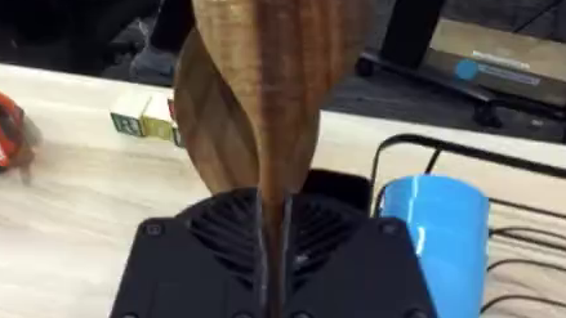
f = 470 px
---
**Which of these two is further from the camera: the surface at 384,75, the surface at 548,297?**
surface at 384,75

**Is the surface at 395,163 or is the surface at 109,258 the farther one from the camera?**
surface at 395,163

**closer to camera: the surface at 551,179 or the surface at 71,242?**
surface at 71,242

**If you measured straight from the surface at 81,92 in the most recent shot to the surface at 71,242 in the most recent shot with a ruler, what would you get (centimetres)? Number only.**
16.7

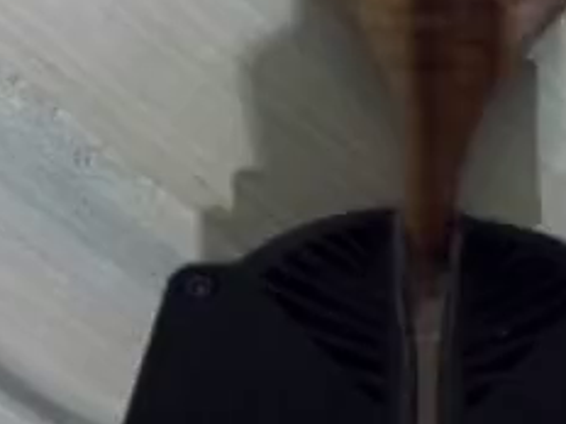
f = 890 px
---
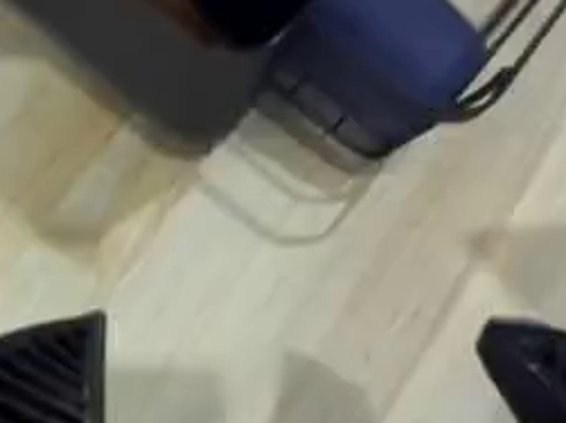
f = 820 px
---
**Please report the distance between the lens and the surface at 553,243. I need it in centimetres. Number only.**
44.8

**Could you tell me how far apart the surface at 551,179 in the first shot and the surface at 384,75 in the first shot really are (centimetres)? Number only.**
136.8

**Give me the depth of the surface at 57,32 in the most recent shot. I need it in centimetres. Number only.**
34.4

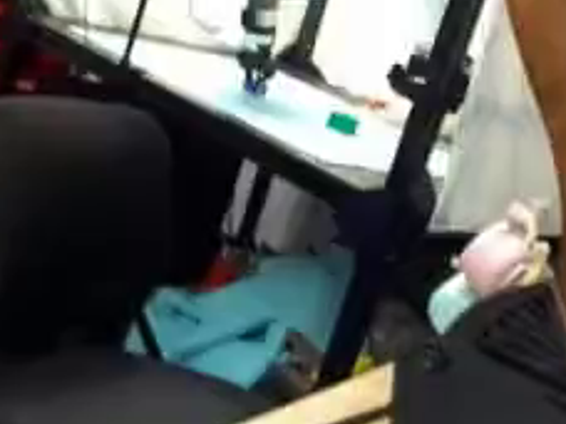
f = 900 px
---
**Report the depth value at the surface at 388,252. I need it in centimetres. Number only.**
156.5

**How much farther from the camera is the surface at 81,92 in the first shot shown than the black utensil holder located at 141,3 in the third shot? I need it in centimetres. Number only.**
18.5

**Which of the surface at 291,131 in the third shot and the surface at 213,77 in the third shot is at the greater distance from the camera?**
surface at 291,131 in the third shot

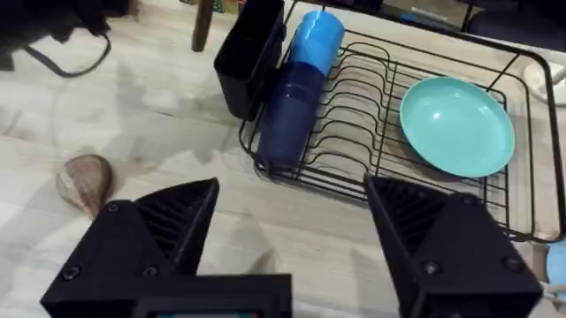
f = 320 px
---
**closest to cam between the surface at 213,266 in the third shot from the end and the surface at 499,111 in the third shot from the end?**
surface at 213,266 in the third shot from the end

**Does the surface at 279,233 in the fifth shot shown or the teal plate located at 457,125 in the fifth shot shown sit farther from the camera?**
teal plate located at 457,125 in the fifth shot shown

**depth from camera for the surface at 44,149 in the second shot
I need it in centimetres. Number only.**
20.3

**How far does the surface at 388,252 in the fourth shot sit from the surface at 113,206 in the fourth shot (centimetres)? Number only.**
46.8

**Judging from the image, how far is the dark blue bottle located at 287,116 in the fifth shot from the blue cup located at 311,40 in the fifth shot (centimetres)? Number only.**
13.5

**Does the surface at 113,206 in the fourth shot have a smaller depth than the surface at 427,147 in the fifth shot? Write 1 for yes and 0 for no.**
0

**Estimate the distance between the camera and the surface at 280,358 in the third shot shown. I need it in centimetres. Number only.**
38.5

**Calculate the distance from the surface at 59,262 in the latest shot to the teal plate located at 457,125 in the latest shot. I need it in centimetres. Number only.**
59.5

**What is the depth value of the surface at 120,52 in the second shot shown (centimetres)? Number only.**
19.3

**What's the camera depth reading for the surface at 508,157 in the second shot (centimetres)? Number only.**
19.7

